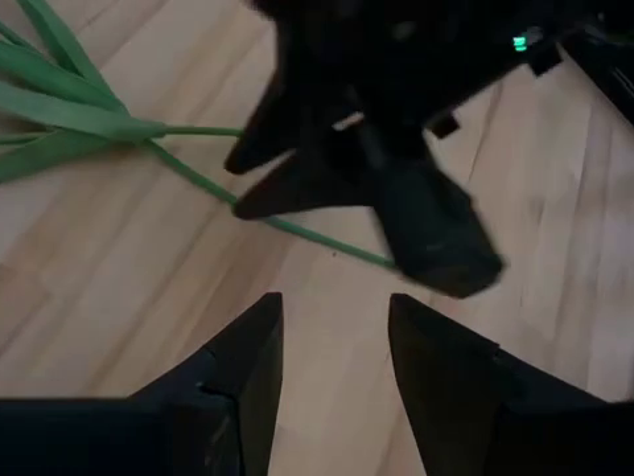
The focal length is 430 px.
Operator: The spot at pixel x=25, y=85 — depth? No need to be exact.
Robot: 8 inches
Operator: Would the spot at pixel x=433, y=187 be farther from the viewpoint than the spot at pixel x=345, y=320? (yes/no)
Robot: no
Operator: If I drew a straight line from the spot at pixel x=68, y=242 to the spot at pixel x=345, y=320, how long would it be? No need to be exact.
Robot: 6 inches
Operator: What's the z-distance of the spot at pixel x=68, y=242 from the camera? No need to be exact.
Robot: 8 inches
